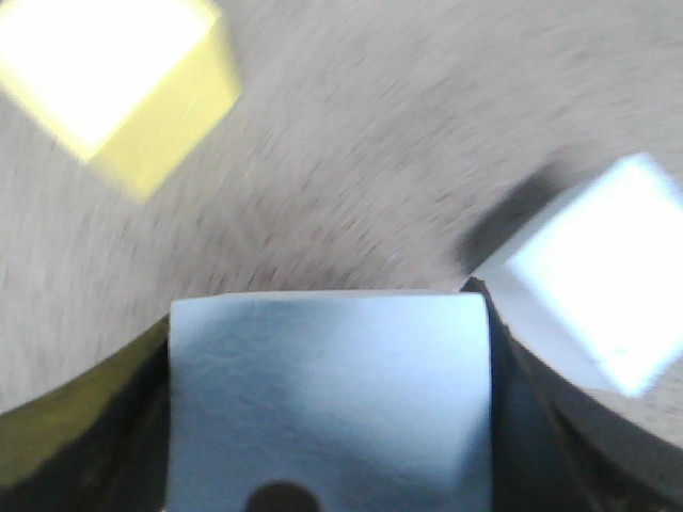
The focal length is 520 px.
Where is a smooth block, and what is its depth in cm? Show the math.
Location: (345, 397)
Opposite edges: (172, 402), (490, 402)
Apparent size = 490 - 172 = 318 px
Actual size ≈ 5.6 cm
Distance = focal length · actual size / apparent size = 520 · 5.6 / 318 = 9.2 cm
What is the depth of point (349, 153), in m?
0.26
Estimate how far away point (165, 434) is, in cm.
9.3
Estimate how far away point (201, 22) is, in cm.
20.3
